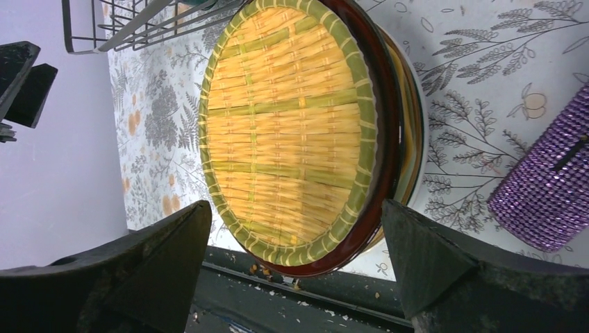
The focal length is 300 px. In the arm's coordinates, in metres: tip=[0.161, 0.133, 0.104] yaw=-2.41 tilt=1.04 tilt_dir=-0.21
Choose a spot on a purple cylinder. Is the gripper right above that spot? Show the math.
Purple cylinder: at (538, 200)
Going straight down, the gripper lands at: (334, 197)
Error right in the picture ≈ 0.088 m
Error up in the picture ≈ 0.005 m
Picture right, in the arm's axes = (cos(yaw), sin(yaw)) = (cos(-2.41), sin(-2.41)) = (-0.744, -0.668)
Picture up, in the arm's axes = (-sin(yaw), cos(yaw)) = (0.668, -0.744)
Move = error right × picture right + error up × picture up = 0.088 × (-0.744, -0.668) + 0.005 × (0.668, -0.744) = (-0.062, -0.063) m
Goal = tip + move = (0.161, 0.133) + (-0.062, -0.063) = (0.099, 0.070) m
Distance to move = √((-0.062)² + (-0.063)²) = 0.088 m
Lined up (within 0.02 m)? 0.088 ≥ 0.02, so no
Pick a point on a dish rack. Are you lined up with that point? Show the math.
Dish rack: at (128, 28)
Going straight down, the gripper lands at: (334, 197)
Error right in the picture ≈ -0.208 m
Error up in the picture ≈ 0.136 m
Picture right, in the arm's axes = (cos(yaw), sin(yaw)) = (cos(-2.41), sin(-2.41)) = (-0.744, -0.668)
Picture up, in the arm's axes = (-sin(yaw), cos(yaw)) = (0.668, -0.744)
Move = error right × picture right + error up × picture up = -0.208 × (-0.744, -0.668) + 0.136 × (0.668, -0.744) = (0.246, 0.038) m
Goal = tip + move = (0.161, 0.133) + (0.246, 0.038) = (0.407, 0.171) m
Distance to move = √(0.246² + 0.038²) = 0.249 m
Lined up (within 0.02 m)? 0.249 ≥ 0.02, so no
